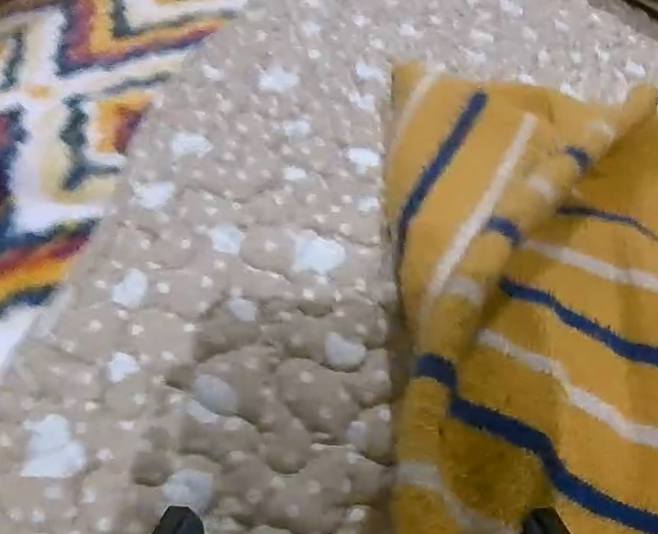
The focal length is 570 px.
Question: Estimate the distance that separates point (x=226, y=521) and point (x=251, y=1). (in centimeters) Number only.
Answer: 26.9

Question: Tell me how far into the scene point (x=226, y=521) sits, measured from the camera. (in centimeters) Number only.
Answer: 12.6

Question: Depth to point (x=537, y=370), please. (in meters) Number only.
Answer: 0.128

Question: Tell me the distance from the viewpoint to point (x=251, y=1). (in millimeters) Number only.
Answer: 291

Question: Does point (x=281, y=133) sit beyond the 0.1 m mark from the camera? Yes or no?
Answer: yes

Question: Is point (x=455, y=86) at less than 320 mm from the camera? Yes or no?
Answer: yes

